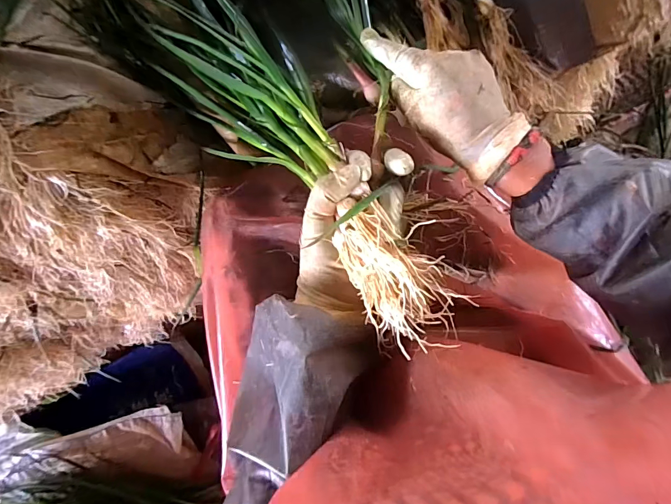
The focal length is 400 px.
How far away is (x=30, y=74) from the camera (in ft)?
1.367

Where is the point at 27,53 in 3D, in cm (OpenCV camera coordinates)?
(-32.1, -21.0, 42.0)

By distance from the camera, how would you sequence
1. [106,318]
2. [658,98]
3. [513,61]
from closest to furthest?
[513,61] → [106,318] → [658,98]

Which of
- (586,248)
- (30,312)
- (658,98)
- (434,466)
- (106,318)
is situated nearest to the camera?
(434,466)

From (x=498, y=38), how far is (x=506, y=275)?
240mm

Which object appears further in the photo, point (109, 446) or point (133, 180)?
point (109, 446)

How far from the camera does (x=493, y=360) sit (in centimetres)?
25.8

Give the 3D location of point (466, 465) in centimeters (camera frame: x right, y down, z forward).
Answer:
(7.2, 11.3, 22.1)

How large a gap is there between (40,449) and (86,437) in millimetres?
74

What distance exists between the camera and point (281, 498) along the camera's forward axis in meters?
0.250

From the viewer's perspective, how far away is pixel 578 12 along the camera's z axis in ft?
1.161

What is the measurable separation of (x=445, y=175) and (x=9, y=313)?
51.0cm

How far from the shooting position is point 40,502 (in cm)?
73.9

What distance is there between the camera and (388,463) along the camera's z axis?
0.826 ft

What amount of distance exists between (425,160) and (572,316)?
204 millimetres

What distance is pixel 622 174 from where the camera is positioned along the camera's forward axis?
0.236 metres

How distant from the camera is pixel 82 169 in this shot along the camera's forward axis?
406 mm

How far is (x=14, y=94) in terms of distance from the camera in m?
0.405

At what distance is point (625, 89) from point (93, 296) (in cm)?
97.0

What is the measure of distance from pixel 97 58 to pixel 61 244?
0.679 feet

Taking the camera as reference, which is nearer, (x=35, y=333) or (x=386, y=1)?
(x=386, y=1)

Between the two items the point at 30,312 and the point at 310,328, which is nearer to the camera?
the point at 310,328

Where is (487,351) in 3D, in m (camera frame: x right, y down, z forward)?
(0.104, 0.066, 0.271)
